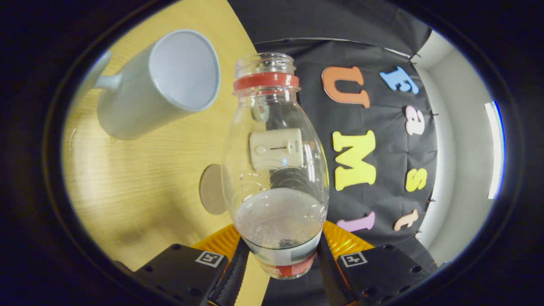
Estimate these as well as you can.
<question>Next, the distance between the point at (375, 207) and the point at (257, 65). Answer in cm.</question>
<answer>105cm.</answer>
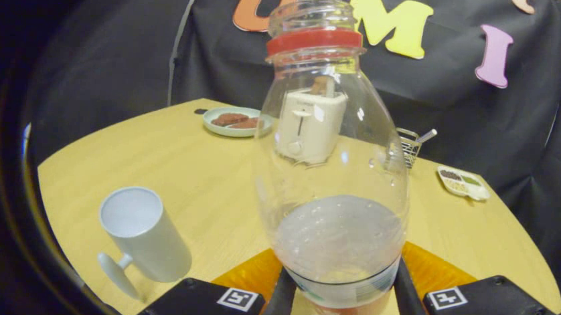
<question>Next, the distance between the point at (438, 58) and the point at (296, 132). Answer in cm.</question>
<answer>79cm.</answer>
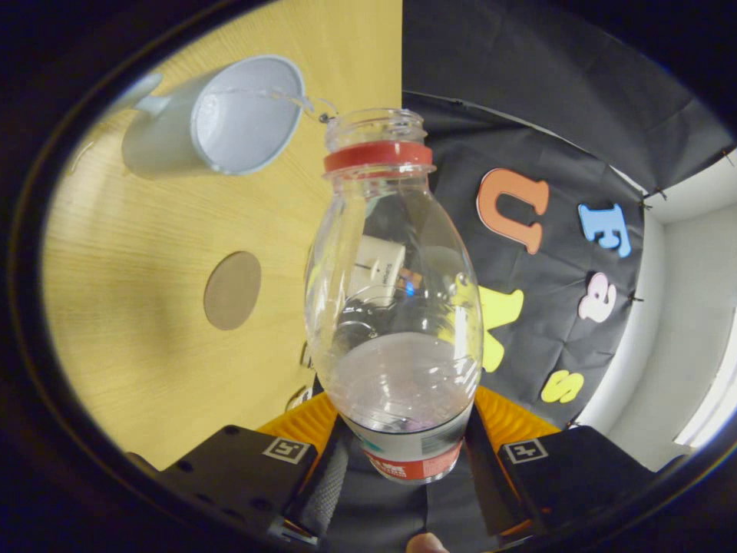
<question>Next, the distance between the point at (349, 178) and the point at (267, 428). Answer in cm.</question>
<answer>13cm.</answer>
